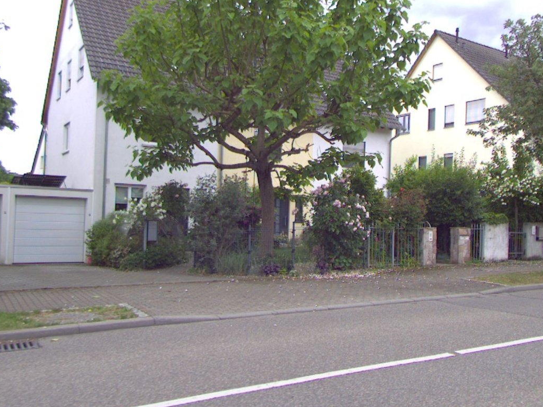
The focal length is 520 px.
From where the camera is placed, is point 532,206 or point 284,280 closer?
point 284,280

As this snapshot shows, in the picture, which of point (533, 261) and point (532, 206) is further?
point (532, 206)

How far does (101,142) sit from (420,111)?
20.5 metres

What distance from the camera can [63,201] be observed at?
59.7 ft

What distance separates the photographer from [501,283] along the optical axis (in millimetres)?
11149

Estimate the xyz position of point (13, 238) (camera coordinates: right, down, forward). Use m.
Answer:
(-8.75, 1.14, 17.31)

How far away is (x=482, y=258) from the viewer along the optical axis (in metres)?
16.0

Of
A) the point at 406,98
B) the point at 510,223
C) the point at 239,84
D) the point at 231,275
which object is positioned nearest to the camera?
the point at 239,84

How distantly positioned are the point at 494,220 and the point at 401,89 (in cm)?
656

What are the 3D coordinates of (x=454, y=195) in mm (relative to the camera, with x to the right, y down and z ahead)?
(5705, -227, 16318)

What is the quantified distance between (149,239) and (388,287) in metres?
7.50

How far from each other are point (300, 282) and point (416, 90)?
19.9 feet

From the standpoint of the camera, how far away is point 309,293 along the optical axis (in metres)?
9.29

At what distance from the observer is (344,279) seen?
11246mm

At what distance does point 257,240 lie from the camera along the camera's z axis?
48.3 feet

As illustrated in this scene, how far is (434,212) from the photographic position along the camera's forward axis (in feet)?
53.7

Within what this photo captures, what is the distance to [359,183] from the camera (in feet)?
54.1

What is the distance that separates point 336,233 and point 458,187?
219 inches

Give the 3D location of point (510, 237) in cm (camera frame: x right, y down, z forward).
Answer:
(882, 122, 1937)

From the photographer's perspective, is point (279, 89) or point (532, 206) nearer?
point (279, 89)

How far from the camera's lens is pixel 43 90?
87.7 feet

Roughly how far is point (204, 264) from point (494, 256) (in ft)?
31.4

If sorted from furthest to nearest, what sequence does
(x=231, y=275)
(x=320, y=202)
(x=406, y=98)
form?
1. (x=406, y=98)
2. (x=320, y=202)
3. (x=231, y=275)
